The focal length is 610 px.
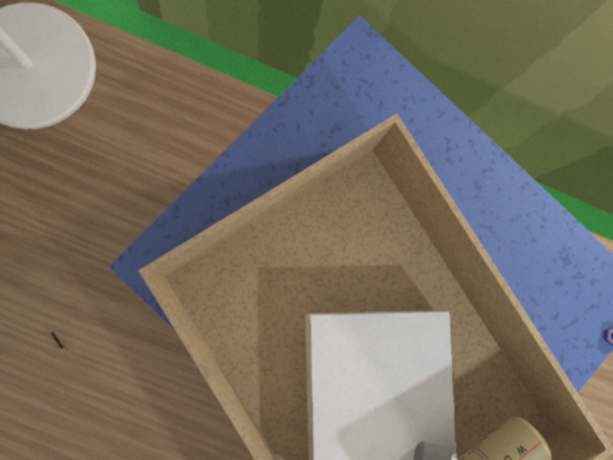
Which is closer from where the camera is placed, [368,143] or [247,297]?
[368,143]

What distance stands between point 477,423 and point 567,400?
122mm

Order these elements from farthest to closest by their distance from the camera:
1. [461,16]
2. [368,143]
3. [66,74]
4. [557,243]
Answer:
[461,16] → [557,243] → [66,74] → [368,143]

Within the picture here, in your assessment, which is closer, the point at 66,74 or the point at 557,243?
the point at 66,74

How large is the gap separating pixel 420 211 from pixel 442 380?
0.627 ft

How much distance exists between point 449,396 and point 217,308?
0.274m

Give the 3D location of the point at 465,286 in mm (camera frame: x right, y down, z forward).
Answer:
(185, 65, 710)

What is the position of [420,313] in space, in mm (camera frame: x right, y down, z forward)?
(123, 91, 661)

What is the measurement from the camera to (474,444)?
0.708 meters

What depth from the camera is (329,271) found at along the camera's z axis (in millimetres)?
715

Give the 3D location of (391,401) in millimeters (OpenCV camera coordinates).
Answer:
(90, 182, 648)

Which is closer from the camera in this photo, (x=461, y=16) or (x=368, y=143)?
(x=368, y=143)

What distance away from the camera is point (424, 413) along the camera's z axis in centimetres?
65.0

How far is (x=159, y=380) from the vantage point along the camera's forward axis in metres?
0.687

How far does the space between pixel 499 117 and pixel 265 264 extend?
2.505 ft

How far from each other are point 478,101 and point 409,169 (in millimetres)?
648

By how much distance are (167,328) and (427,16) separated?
66.8 centimetres

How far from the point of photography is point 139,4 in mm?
1448

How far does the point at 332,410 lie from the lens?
64.1 centimetres

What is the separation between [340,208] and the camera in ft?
2.376

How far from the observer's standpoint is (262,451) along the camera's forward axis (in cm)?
60.3

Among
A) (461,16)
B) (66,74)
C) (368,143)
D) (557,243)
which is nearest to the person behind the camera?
(368,143)

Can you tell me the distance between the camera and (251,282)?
705 mm
